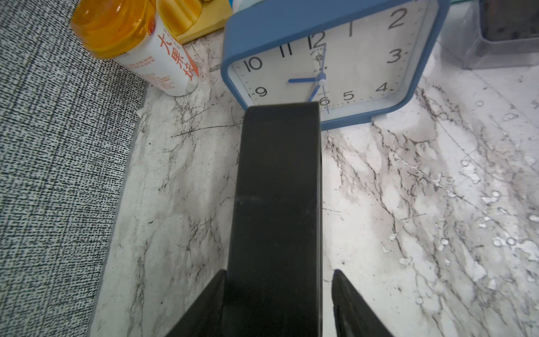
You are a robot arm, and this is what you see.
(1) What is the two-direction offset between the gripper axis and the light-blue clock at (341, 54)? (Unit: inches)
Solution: The gripper should go 1.7 in right and 3.8 in up.
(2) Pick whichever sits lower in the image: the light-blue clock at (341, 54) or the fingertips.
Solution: The fingertips are lower in the image.
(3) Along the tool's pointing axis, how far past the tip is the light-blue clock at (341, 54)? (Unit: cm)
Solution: I'd say 8.4 cm.
